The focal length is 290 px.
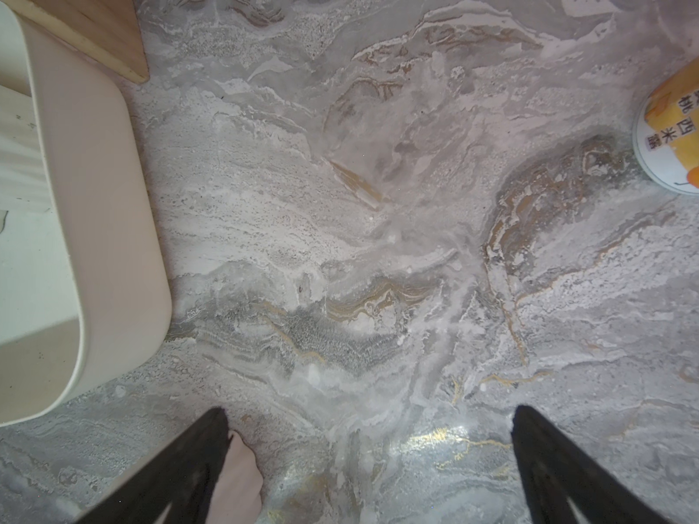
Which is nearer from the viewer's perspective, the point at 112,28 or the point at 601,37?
the point at 601,37

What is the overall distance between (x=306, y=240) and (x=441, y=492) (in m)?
0.197

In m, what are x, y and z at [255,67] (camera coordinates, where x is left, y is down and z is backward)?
(0.074, -0.146, -0.238)

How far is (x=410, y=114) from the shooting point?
0.690ft

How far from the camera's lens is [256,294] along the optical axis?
0.239m

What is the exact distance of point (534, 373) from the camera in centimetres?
19.3

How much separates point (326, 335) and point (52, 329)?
0.255 meters

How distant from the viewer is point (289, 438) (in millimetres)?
234

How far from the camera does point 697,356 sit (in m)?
0.171

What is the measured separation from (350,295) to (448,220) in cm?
8.8

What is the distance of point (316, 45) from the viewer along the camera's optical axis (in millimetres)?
226

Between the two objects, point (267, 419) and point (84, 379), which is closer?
point (84, 379)

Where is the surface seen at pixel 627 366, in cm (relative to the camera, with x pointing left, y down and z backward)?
(-17.9, 6.3, -18.0)

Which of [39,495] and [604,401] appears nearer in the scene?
[604,401]

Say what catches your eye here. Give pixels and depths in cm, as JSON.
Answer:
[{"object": "cream storage box", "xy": [97, 227], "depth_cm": 20.0}]

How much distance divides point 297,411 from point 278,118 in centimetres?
21.4

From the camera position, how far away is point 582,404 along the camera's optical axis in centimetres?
18.6

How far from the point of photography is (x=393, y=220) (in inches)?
8.42
